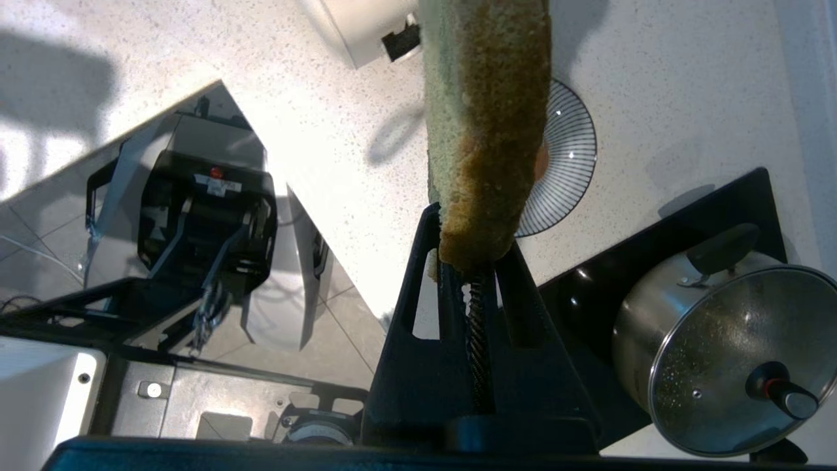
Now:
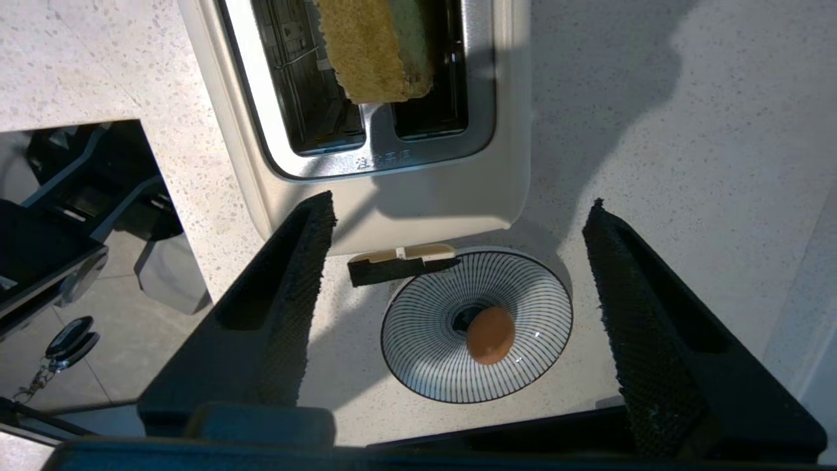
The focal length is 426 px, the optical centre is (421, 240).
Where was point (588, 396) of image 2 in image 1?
[648, 207]
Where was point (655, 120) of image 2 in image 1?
out of view
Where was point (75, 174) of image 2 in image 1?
[175, 256]
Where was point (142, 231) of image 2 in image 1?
[238, 299]
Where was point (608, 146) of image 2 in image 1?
out of view
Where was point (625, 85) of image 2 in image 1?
out of view
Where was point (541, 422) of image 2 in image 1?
[618, 248]
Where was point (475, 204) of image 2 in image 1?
out of view
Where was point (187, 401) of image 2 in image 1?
on the gripper
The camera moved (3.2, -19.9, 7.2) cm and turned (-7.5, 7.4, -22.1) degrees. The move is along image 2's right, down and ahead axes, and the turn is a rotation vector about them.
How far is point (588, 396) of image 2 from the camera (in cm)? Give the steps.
In image 1: (648, 207)
Lens distortion: small
Without the rotation = (648, 207) rotated by (7.5, -7.4, 22.1) degrees = (590, 229)
Shift in y = 229 − 396 = -167 px
Pixels from centre = 229 − 240 = -11 px
Depth = (focal length × move down − pixels from centre × move ahead) / shift = (426 × (-19.9) − (-11) × 7.2) / (-167) = (-8477.4 − (-79.2)) / (-167) = -8398.2 / (-167) = 50.3 cm
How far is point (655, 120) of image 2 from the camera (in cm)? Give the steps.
In image 1: out of view, so can't triangulate
Depth ≈ 34.4 cm
